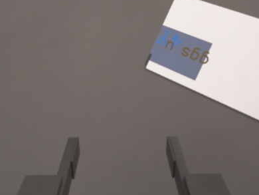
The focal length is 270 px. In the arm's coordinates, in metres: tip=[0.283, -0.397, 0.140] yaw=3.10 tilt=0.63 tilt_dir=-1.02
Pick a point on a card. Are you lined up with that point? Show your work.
Card: pixel (232, 57)
Where the gripper would land if lowered straight down: (147, 137)
Offset right in the image: about 0.055 m
Offset up in the image: about 0.048 m
Image right, in the arm's axes = (cos(yaw), sin(yaw)) = (cos(3.10), sin(3.10)) = (-0.999, 0.042)
Image up, in the arm's axes = (-sin(yaw), cos(yaw)) = (-0.042, -0.999)
Move = offset right * image right + offset up * image up = 0.055 * (-0.999, 0.042) + 0.048 * (-0.042, -0.999) = (-0.057, -0.046) m
Goal = tip + move = (0.283, -0.397) + (-0.057, -0.046) = (0.226, -0.443) m
Distance to move = sqrt((-0.057)^2 + (-0.046)^2) = 0.073 m
Lined up (within 0.02 m)? 0.073 >= 0.02, so no
